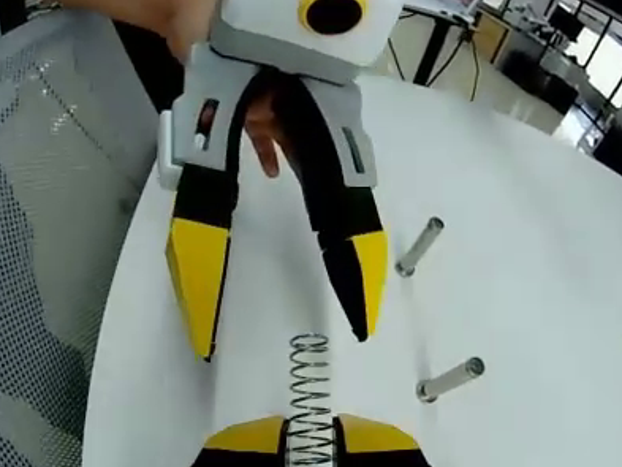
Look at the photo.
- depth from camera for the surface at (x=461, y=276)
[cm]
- Approximately 27.1 centimetres
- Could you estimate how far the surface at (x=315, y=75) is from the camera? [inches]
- Approximately 5.9 inches
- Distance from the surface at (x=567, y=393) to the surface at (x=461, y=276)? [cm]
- Approximately 15.7 centimetres
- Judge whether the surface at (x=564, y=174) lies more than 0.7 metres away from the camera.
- Nope
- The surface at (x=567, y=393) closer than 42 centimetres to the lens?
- Yep
